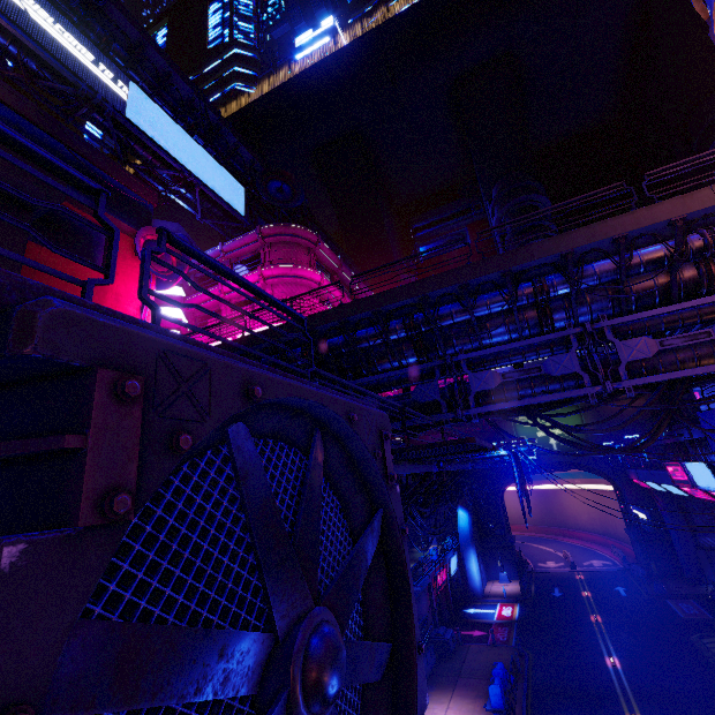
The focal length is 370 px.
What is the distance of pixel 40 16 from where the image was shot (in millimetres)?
23478

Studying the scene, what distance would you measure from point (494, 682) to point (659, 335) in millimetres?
19846

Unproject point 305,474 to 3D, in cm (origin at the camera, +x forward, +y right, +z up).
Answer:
(372, -53, -118)

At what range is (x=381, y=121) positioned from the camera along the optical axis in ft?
199

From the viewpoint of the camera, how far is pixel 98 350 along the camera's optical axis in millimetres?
1648

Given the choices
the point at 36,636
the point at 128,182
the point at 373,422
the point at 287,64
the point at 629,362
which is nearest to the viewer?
the point at 36,636

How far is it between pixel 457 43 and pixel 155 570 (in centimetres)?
6933

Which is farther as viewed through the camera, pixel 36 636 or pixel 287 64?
pixel 287 64

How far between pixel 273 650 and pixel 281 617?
7.9 inches

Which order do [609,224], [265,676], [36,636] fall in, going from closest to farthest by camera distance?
[36,636]
[265,676]
[609,224]

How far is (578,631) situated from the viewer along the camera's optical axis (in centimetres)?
2749

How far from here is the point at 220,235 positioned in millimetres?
75555

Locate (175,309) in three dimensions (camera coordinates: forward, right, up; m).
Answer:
(38.34, -18.72, 4.95)

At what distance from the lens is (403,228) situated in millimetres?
78056

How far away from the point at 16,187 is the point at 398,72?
63614mm

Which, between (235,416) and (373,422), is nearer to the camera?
(235,416)

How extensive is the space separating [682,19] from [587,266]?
62.5m

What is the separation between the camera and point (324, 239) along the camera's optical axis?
177 feet

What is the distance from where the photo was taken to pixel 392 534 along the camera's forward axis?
4363 millimetres

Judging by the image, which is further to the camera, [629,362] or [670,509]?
[670,509]

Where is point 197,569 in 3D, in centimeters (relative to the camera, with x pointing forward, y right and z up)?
(235, -101, -134)

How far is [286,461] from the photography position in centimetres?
350

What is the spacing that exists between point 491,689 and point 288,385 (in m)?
25.3
